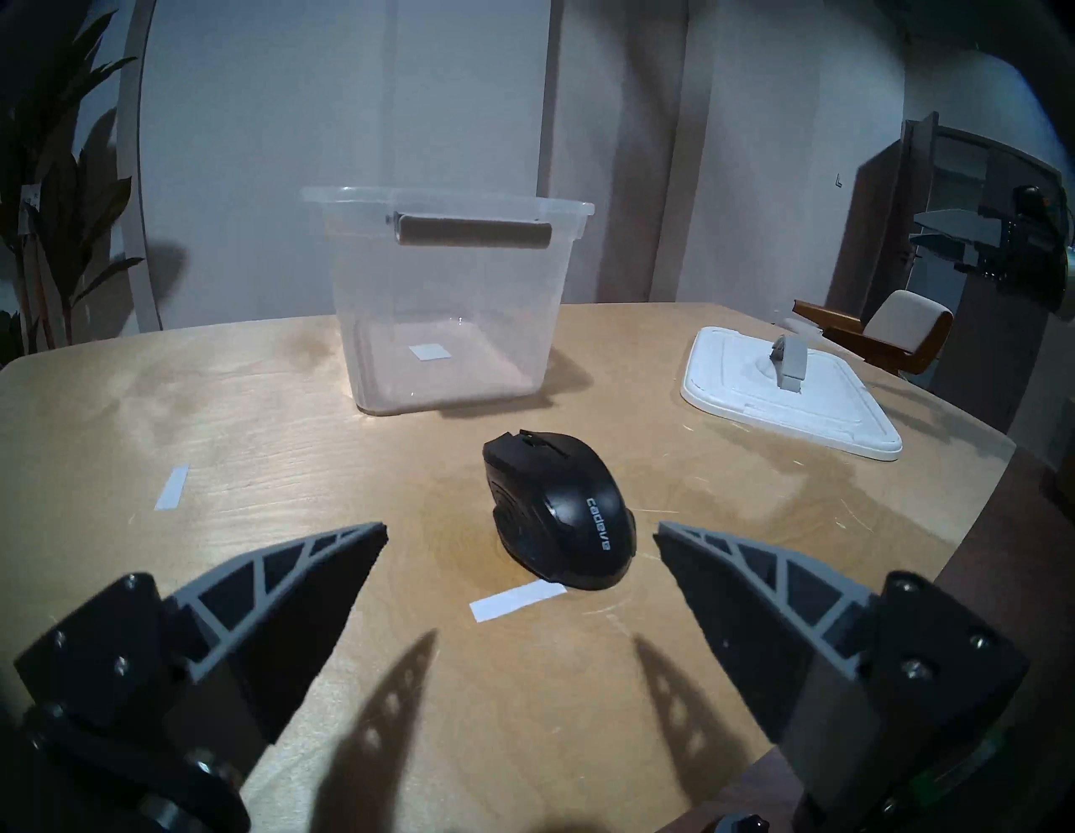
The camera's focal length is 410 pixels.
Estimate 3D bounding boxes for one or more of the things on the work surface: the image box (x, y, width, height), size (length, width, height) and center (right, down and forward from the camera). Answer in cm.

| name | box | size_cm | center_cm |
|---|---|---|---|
| black computer mouse | [483, 430, 153, 160] | [9.6, 5.5, 3.7] | [0.7, 4.6, 21.5] |

